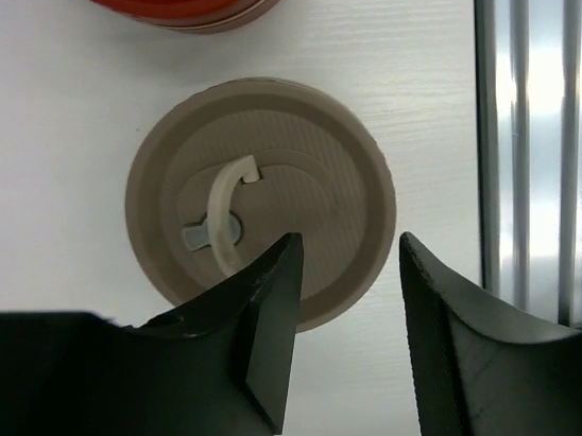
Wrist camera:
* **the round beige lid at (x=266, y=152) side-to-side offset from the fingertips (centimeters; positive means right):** -3.4
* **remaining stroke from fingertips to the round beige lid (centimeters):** 4.2
